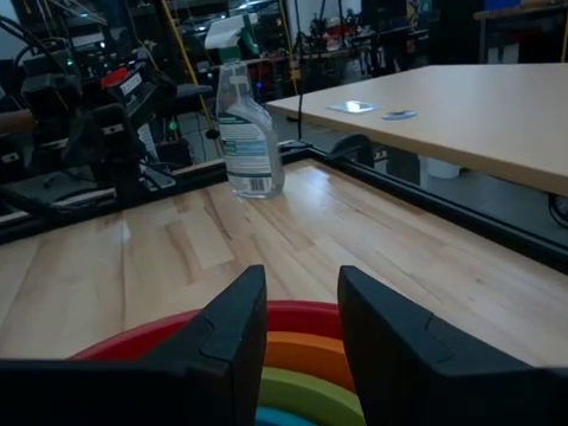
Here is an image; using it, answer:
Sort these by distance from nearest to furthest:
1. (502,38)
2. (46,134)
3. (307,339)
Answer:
(307,339) < (46,134) < (502,38)

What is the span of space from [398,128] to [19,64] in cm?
62.8

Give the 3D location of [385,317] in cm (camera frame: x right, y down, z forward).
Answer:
(1.9, 2.0, 7.4)

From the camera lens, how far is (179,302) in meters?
0.386

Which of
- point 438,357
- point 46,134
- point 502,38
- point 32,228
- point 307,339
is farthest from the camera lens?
point 502,38

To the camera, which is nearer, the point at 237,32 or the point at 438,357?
the point at 438,357

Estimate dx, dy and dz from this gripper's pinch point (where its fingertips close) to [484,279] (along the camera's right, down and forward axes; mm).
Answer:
(174, 41, 241)

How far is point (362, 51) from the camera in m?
4.151

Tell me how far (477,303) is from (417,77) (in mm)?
1131

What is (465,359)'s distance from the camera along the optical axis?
0.060 meters

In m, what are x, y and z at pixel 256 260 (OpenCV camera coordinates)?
(-0.033, 0.055, 0.440)

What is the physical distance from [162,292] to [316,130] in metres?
0.707

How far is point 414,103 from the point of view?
91.1 cm

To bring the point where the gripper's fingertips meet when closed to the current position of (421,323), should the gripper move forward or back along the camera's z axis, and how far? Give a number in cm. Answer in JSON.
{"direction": "back", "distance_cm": 3.8}

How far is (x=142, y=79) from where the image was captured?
78.7 centimetres

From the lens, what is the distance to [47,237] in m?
0.606

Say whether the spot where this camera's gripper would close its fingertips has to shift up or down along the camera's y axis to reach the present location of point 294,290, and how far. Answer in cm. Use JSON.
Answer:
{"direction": "down", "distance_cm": 5.7}

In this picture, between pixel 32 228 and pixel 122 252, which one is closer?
pixel 122 252

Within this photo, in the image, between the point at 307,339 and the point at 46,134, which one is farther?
the point at 46,134

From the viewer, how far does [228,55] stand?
547 mm

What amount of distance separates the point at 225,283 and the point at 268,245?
85 millimetres

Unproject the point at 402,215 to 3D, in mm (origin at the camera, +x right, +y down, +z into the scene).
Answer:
(147, 4, 486)

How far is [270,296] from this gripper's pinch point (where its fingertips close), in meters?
0.272

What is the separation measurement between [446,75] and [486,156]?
2.732ft

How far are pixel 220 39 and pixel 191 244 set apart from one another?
0.297 m

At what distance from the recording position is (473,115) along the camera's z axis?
73.2cm

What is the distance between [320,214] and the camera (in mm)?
526
